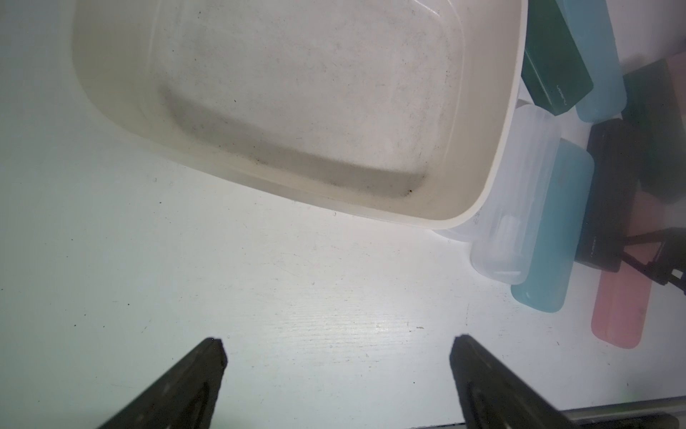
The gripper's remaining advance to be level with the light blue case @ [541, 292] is 18.3 cm.
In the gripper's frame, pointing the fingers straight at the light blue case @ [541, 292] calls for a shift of 27.6 cm right and 15.2 cm down.
